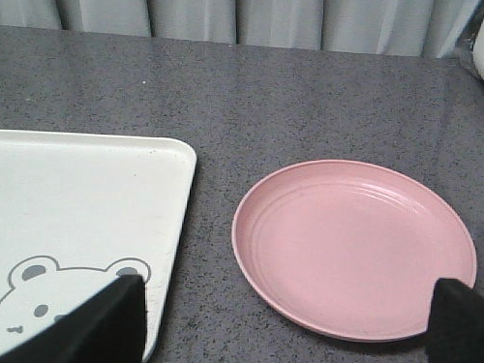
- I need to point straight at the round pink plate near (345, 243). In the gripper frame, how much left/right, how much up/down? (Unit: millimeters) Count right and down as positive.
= 50, 117
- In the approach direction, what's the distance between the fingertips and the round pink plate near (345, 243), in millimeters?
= 266
